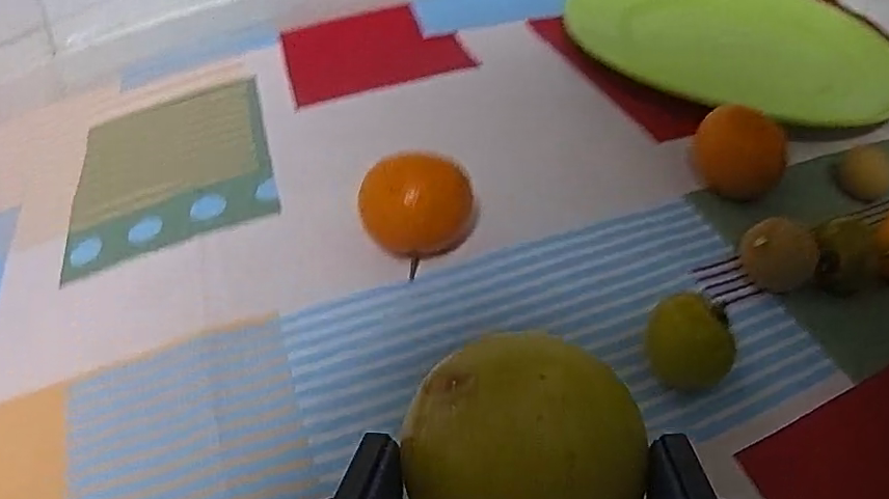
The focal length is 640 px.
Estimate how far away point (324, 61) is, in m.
0.340
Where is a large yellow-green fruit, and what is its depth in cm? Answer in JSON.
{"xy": [526, 451], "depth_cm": 9.3}
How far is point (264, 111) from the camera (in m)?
0.309
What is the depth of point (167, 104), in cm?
31.4
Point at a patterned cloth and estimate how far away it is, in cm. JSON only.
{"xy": [136, 390], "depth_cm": 18.7}
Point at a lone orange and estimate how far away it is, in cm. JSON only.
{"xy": [418, 200], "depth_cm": 21.1}
